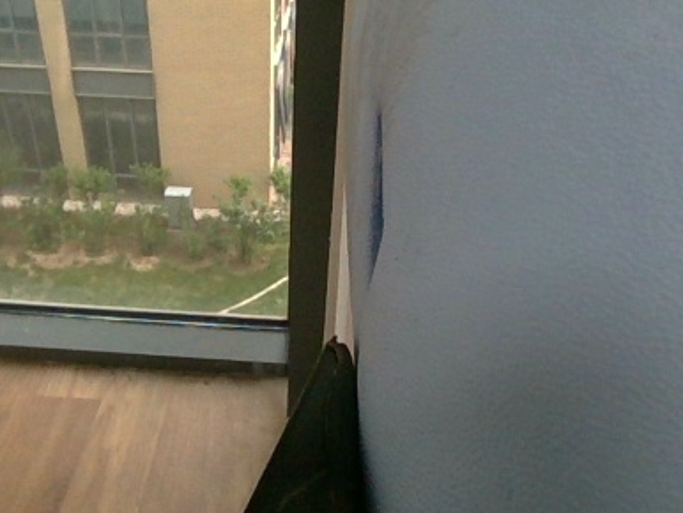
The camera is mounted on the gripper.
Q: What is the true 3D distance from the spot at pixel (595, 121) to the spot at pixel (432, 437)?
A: Approximately 3.4 centimeters.
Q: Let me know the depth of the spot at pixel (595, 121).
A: Approximately 6.4 centimeters.
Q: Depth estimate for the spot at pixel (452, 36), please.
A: Approximately 7.6 centimeters.
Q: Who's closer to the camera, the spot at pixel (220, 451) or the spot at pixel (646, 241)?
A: The spot at pixel (646, 241).
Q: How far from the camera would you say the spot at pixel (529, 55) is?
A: Approximately 6.6 centimeters.
